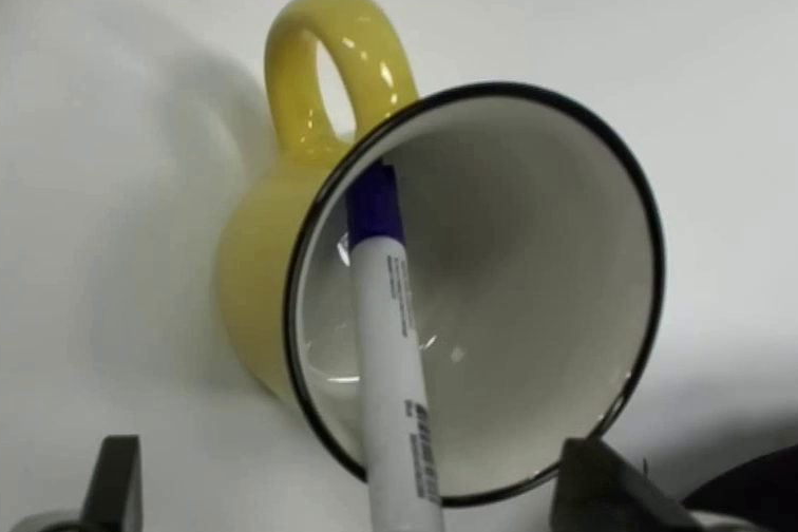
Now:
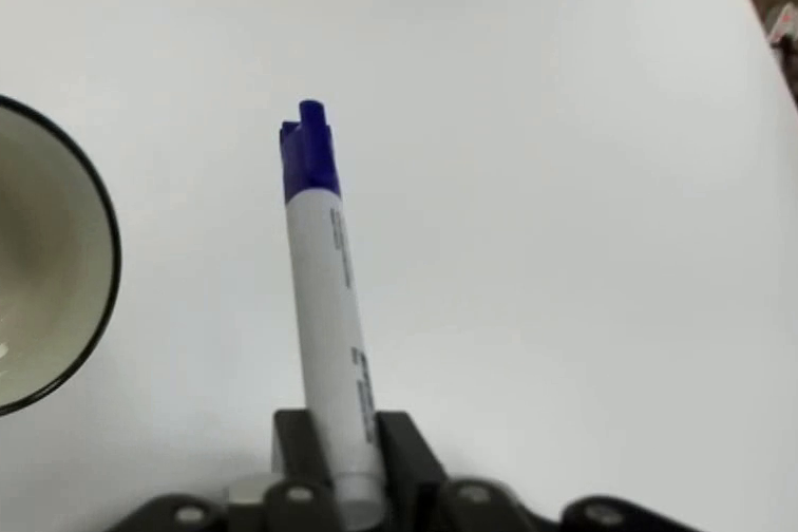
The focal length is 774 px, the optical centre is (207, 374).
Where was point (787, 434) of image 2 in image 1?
out of view
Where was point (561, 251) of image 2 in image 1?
out of view
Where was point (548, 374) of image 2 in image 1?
out of view
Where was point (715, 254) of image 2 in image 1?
out of view
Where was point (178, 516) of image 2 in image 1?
on the gripper
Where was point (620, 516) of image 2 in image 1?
on the gripper
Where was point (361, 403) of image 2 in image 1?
moved
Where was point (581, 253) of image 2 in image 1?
out of view
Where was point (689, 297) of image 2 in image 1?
out of view
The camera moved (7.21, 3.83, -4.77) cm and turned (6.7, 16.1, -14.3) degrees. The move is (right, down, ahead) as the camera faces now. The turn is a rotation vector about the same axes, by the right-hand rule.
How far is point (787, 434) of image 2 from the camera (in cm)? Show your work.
Match in image 1: out of view, so can't triangulate
Estimated depth ≈ 60.6 cm
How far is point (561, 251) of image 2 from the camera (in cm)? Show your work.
Match in image 1: out of view, so can't triangulate
Estimated depth ≈ 45.8 cm
